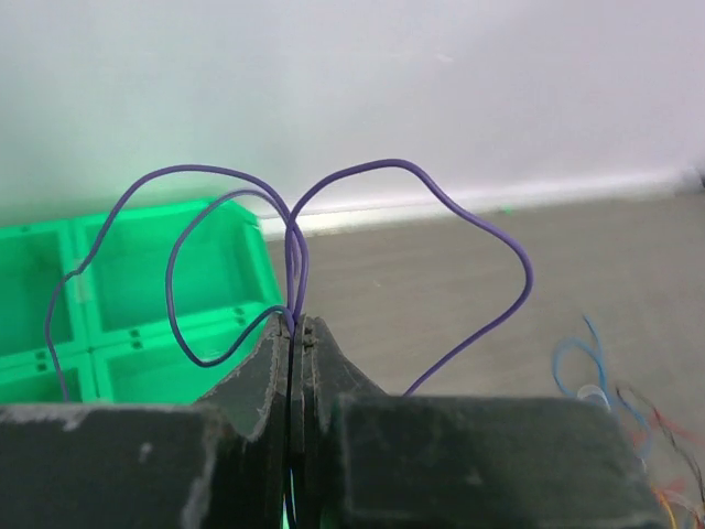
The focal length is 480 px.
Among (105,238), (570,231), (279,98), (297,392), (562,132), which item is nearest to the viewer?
(297,392)

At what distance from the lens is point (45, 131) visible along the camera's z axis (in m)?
0.339

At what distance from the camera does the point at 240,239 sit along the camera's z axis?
0.495 m

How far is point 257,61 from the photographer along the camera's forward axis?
0.342 m

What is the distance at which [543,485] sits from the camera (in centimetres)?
3.2

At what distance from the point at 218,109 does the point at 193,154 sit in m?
0.061

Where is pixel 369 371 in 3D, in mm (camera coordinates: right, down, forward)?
(17, 116, 521)

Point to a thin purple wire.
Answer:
(170, 280)

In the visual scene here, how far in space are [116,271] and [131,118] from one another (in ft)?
0.576

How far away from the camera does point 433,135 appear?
1.668 feet

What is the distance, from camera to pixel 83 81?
1.009 ft

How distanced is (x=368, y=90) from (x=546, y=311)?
1.276 feet

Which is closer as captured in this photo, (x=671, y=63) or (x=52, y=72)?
(x=52, y=72)

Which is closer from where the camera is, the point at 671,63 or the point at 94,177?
the point at 94,177

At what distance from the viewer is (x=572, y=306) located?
657 mm

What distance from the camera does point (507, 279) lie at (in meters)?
0.638

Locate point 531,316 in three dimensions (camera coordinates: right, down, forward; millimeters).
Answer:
(225, 66, 627)

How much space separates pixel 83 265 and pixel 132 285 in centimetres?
8.4
